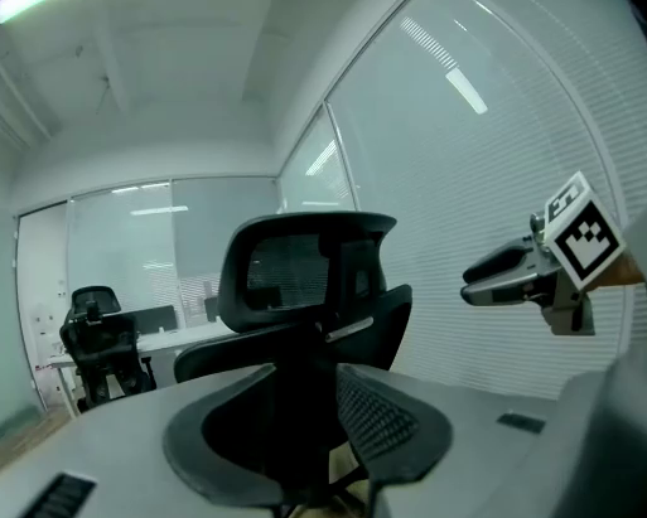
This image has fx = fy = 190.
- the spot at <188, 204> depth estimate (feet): 5.8
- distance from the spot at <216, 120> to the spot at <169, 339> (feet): 8.9
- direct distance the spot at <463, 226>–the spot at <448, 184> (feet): 0.6
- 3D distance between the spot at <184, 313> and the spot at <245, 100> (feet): 10.2
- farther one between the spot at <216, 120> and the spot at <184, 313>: spot at <216, 120>
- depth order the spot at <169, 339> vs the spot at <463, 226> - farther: spot at <169, 339>
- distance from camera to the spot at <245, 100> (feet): 7.6
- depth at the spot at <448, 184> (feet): 2.4
